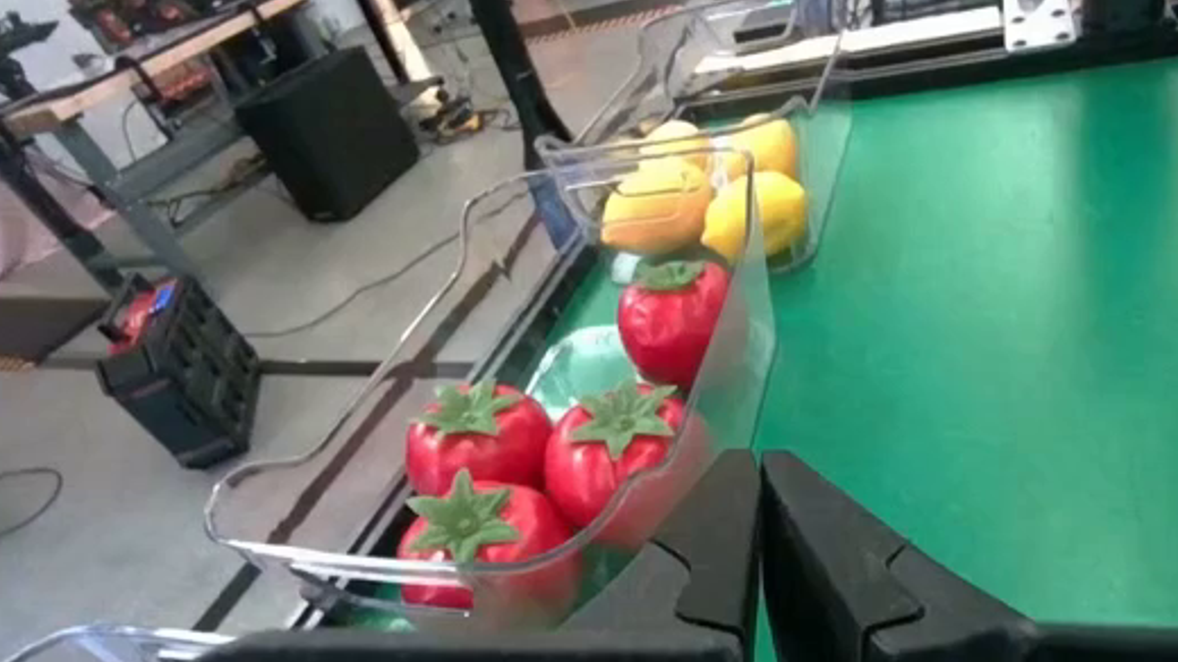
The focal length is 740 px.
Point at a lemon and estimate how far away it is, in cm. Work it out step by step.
Position in the image: (658, 202)
Endpoints: (643, 253), (670, 159)
Span in pixels = √((670 - 643)² + (253 - 159)²) = 98 px
Physical span ≈ 6.3 cm
Distance from the camera = focal length × physical span / span in pixels = 740 × 6.3 / 98 = 47.6 cm
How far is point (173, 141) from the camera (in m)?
3.180
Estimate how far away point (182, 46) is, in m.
2.947
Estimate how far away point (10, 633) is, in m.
1.773
